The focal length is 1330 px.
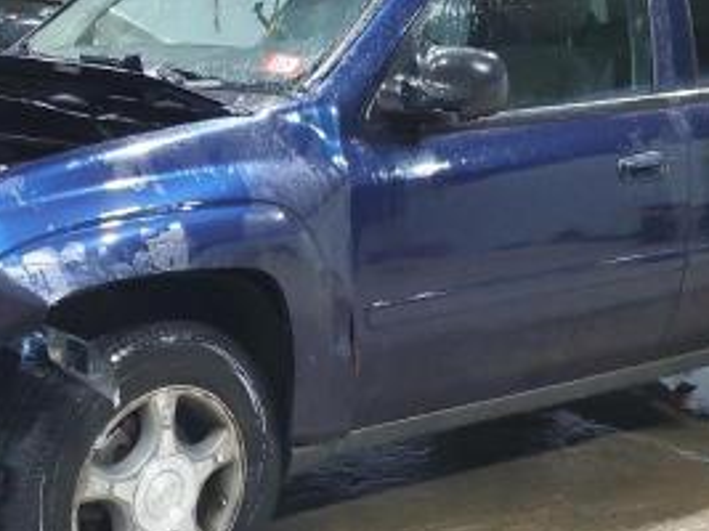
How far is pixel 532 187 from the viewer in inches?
136

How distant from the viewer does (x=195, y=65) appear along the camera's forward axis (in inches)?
137

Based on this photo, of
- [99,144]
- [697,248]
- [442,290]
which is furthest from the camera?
[697,248]

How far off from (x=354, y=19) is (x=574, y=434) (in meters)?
2.11

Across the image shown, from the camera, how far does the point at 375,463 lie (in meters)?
4.44

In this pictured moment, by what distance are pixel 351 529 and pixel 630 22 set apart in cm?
164

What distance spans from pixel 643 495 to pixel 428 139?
1.61 m

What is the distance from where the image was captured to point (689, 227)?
387 cm

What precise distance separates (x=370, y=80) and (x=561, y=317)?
889 mm

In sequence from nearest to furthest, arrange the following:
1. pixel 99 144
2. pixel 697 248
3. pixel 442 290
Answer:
pixel 99 144 < pixel 442 290 < pixel 697 248

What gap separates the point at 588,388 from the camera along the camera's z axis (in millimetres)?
3864

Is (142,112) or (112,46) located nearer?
(142,112)

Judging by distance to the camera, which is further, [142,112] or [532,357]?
[532,357]

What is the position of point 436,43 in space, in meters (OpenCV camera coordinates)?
(0.20, -0.55, 3.37)

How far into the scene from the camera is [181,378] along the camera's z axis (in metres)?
2.91

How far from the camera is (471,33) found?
3452 millimetres

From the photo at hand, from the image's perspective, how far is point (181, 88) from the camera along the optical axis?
3.06 metres

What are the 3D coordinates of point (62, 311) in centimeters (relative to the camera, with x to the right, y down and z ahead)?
(-63, 10, 285)

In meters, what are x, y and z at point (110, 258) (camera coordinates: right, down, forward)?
(-0.49, -0.01, 2.67)

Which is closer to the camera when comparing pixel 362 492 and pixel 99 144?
pixel 99 144

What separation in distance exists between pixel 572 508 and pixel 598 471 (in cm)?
37

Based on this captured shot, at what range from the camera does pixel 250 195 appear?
2919 millimetres

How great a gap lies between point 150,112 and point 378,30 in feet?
1.97
